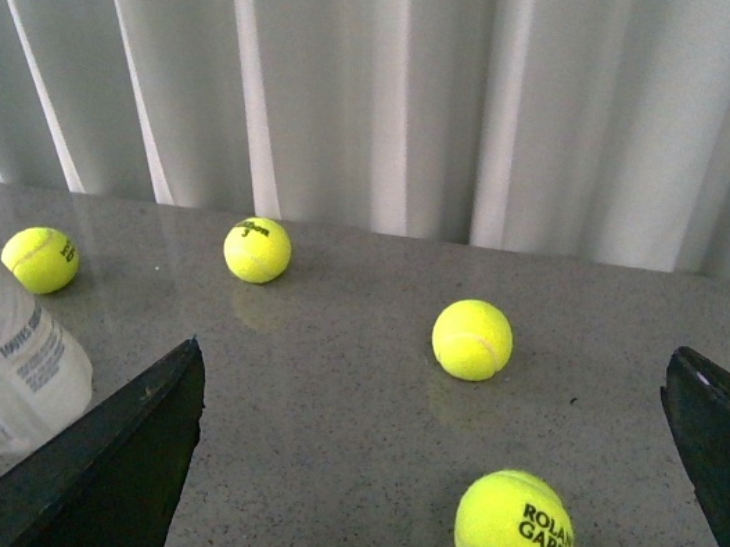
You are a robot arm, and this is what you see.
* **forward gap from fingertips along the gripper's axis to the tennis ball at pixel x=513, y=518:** 0.11 m
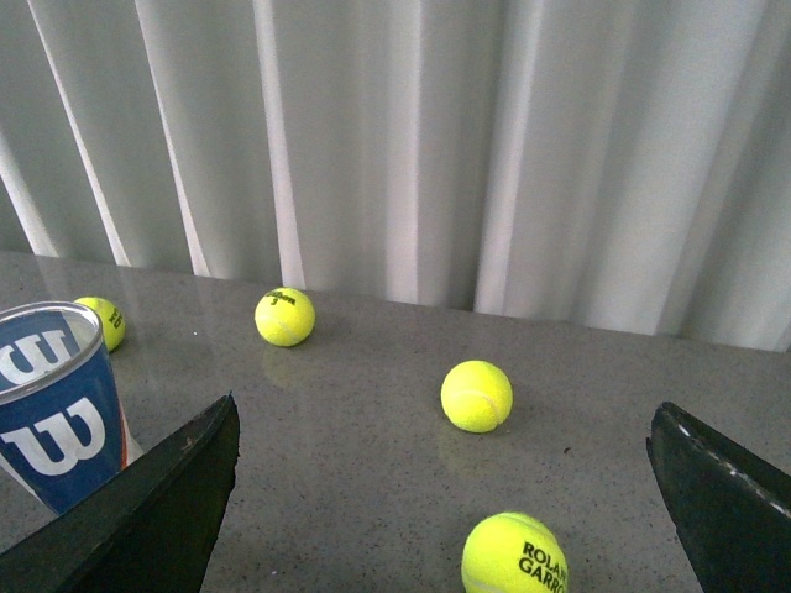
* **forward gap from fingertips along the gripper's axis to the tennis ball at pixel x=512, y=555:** 0.11 m
